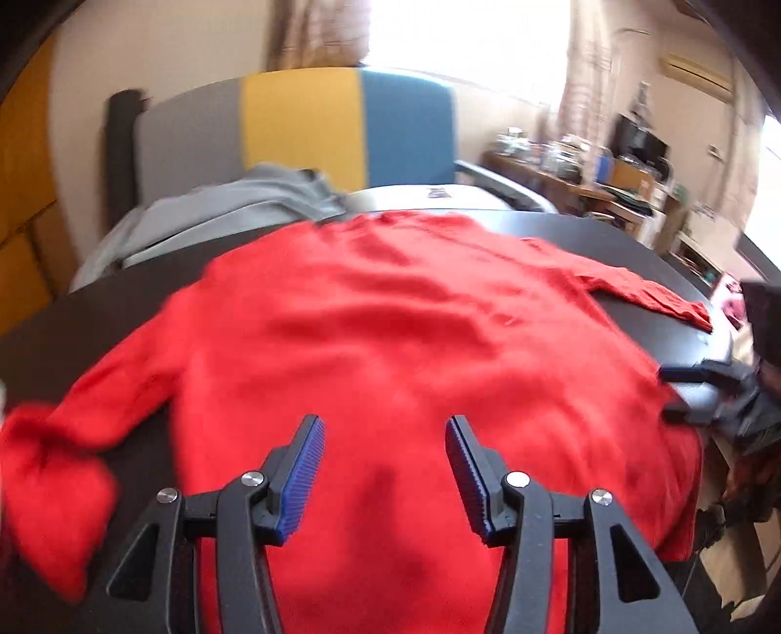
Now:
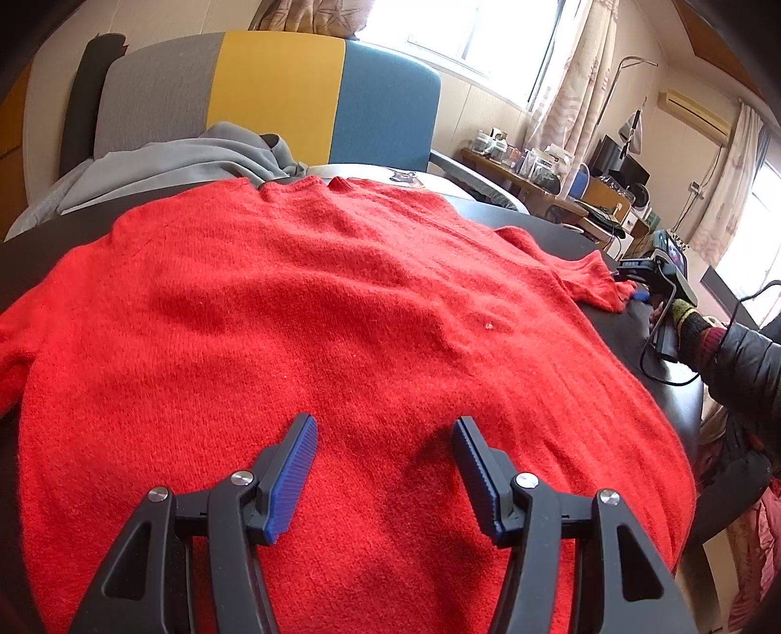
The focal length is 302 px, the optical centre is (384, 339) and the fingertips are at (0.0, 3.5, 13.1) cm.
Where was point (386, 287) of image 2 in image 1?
[434, 304]
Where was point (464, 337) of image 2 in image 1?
[493, 333]
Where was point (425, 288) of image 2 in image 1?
[462, 300]
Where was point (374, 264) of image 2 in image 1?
[423, 286]
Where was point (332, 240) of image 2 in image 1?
[389, 270]
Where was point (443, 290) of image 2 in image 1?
[475, 299]
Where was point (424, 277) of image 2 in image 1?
[461, 291]
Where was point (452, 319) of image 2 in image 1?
[483, 321]
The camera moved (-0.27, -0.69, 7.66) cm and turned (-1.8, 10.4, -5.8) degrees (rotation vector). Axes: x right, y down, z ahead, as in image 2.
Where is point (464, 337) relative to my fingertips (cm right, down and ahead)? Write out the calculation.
In image 1: (493, 333)
Lens distortion: too large to triangulate
Depth ~ 16.4 cm
Right of the camera ~ 4.5 cm
Down from the camera ~ -0.1 cm
From the fingertips = (right, down, depth) - fingertips = (4.5, -0.1, 16.4) - (0.0, 3.5, 13.1) = (4.5, -3.6, 3.3) cm
Between the fingers? no
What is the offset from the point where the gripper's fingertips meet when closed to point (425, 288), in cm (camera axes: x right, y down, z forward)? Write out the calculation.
In image 1: (462, 300)
Lens distortion: too large to triangulate
Depth ~ 18.6 cm
Right of the camera = (x - centre x) * depth / focal length = (425 - 384) * 18.6 / 302 = 2.5 cm
Down from the camera = (y - centre y) * depth / focal length = (288 - 339) * 18.6 / 302 = -3.1 cm
From the fingertips = (right, down, depth) - fingertips = (2.5, -3.1, 18.6) - (0.0, 3.5, 13.1) = (2.5, -6.6, 5.5) cm
Between the fingers? no
